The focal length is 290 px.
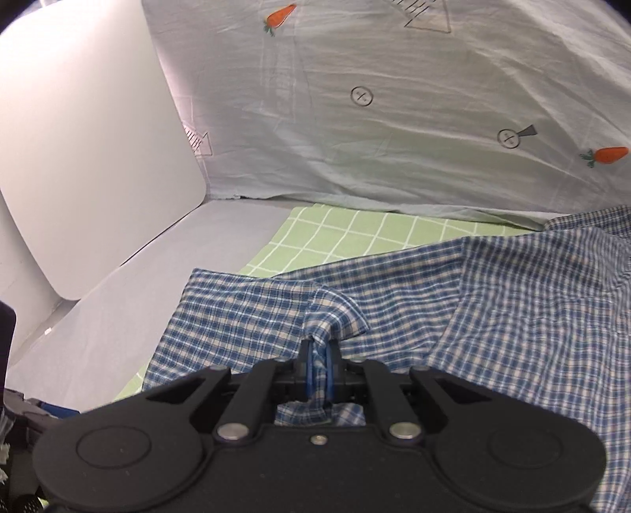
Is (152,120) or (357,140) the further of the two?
(152,120)

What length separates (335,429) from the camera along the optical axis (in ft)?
0.184

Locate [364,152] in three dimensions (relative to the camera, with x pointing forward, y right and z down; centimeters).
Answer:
(39.4, 6.0, -17.2)

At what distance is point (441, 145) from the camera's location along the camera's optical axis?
12.92 inches

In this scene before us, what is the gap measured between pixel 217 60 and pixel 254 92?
0.116m

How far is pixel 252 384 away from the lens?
0.078 m

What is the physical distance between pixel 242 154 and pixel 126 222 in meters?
0.263

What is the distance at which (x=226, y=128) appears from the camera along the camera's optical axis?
51.1cm

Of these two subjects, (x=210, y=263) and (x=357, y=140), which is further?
(x=210, y=263)

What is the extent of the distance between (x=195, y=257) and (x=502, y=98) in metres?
0.512

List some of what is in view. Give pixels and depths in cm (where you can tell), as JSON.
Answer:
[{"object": "mat", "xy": [355, 237], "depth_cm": 41.3}, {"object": "plaid shirt", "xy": [513, 308]}]

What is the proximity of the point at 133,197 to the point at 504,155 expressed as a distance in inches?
23.83

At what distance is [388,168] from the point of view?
0.389 meters

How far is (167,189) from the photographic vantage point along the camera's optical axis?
0.514m

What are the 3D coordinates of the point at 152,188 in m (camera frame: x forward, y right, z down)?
(0.487, -0.330, -0.163)

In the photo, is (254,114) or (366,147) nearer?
(366,147)

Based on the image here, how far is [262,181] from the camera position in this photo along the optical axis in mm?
544

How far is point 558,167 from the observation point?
258mm
